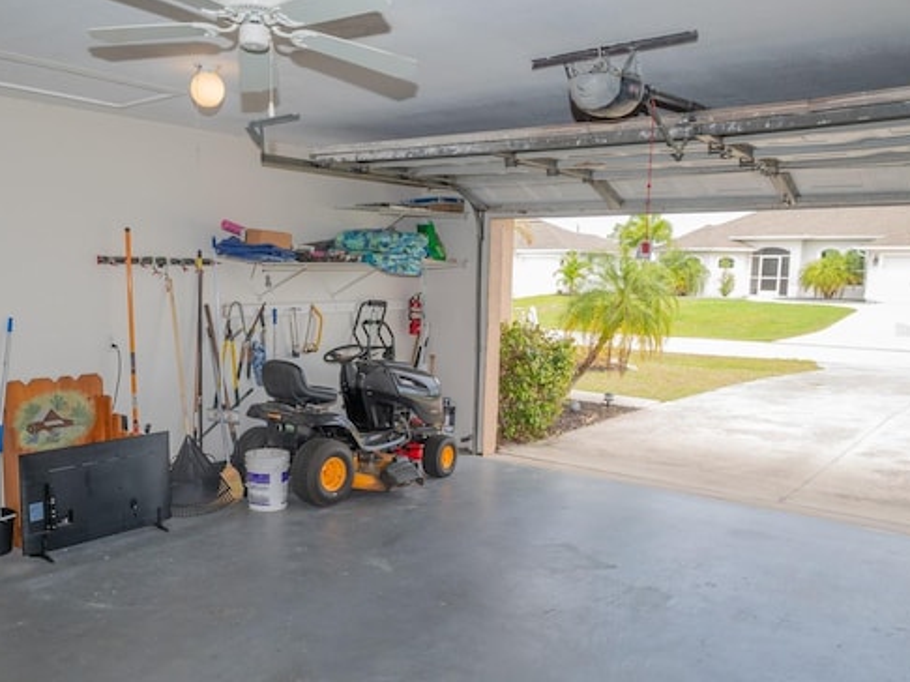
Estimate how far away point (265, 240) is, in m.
5.355
